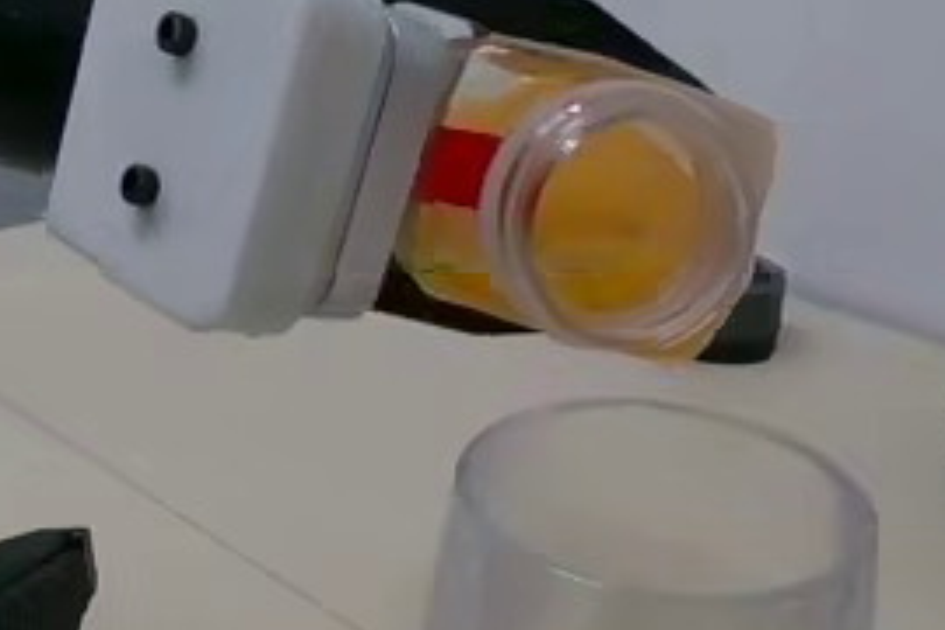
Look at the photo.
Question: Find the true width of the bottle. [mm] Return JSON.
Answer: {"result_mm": 47}

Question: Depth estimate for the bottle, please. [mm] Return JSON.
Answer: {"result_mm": 186}

